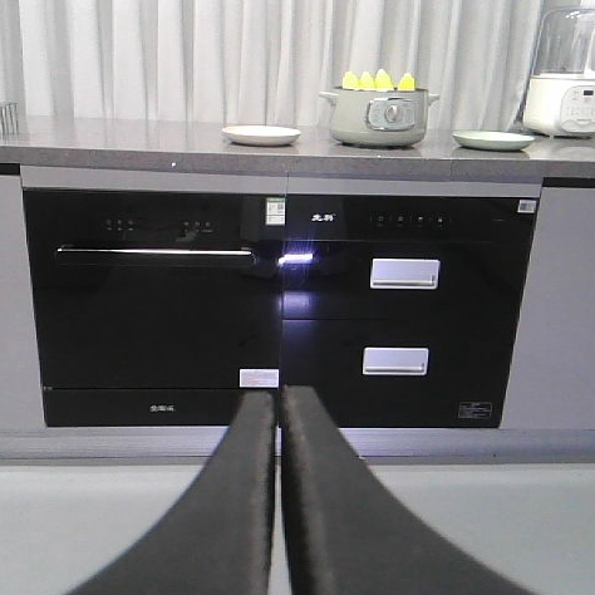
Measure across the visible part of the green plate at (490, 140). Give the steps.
Physical size ~ 17.6 cm
Opposite edges: (453, 138), (529, 143)
Size in pixels = sqrt((529 - 453)**2 + (143 - 138)**2) = 76 px
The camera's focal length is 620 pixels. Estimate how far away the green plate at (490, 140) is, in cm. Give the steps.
Depth = focal length * physical size / size in pixels = 620 * 17.6 / 76 = 143.6 cm
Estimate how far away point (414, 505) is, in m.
1.503
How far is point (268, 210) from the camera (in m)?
1.416
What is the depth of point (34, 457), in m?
1.605
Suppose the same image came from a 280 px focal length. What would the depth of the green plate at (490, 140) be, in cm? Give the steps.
Depth = focal length * physical size / size in pixels = 280 * 17.6 / 76 = 64.8 cm
